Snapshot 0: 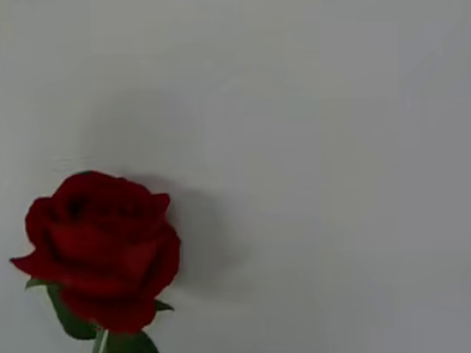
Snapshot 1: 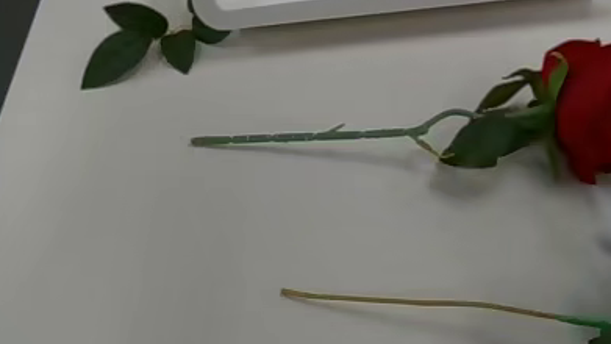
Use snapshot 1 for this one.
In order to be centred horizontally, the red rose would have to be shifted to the left.
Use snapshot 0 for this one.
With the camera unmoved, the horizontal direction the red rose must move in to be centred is right.
